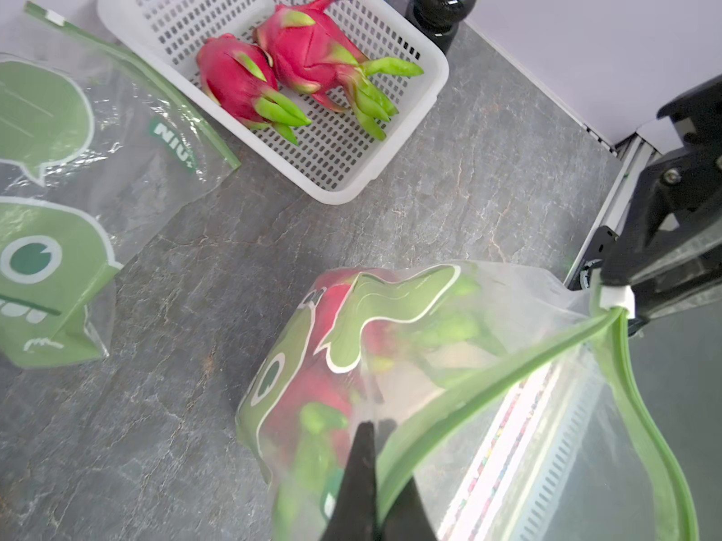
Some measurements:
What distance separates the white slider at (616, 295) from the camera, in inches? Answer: 4.6 in
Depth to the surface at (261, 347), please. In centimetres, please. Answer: 39.4 cm
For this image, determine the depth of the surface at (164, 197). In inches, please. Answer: 14.4 in
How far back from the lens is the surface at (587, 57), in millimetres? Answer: 508 mm
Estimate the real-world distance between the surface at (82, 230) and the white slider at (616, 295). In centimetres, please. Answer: 41.9 cm
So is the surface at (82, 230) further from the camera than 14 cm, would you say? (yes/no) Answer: Yes
